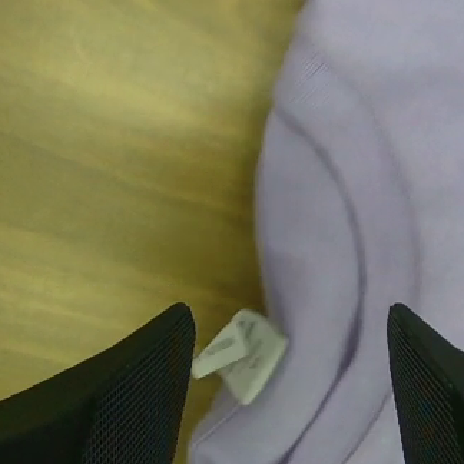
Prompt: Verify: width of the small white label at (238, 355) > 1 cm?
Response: yep

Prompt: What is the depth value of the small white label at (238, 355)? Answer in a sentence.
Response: The small white label at (238, 355) is at a depth of 19.0 cm.

